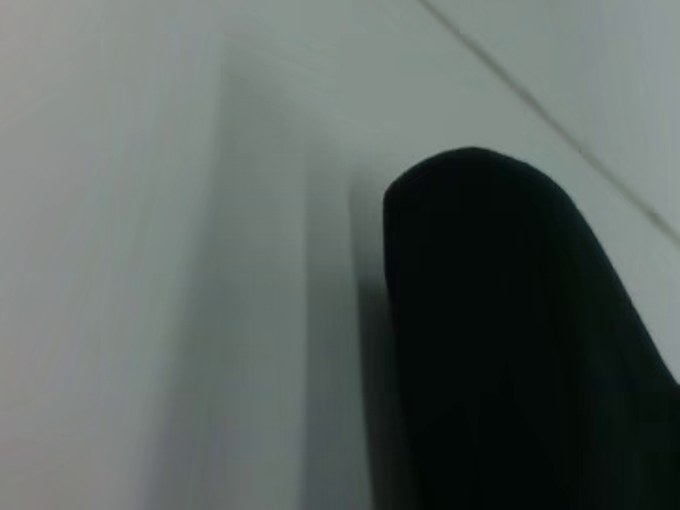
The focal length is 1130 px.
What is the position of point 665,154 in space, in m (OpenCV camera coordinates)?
(0.148, -0.046, 0.522)

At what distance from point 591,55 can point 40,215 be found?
343 mm

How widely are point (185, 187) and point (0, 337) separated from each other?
62 millimetres

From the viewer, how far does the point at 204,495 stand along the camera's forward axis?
0.661ft

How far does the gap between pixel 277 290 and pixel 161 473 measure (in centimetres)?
5.8

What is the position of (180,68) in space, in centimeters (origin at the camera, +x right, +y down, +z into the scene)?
(-3.4, -4.0, 24.2)

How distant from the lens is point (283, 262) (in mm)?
248

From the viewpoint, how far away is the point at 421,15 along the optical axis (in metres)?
0.359

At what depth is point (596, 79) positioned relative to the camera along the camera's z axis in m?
0.480

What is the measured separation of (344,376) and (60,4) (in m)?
0.099

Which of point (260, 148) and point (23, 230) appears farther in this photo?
point (260, 148)

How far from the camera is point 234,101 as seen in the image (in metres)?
0.255

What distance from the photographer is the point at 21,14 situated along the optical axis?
208 millimetres

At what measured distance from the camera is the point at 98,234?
20.3 centimetres

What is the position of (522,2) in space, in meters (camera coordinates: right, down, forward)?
(0.070, -0.097, 0.440)

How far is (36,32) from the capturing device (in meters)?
0.209

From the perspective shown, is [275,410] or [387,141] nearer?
[275,410]

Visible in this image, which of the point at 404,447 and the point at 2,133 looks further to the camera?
the point at 404,447

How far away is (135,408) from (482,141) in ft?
0.646

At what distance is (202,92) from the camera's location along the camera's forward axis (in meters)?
0.246

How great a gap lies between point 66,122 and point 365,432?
95mm
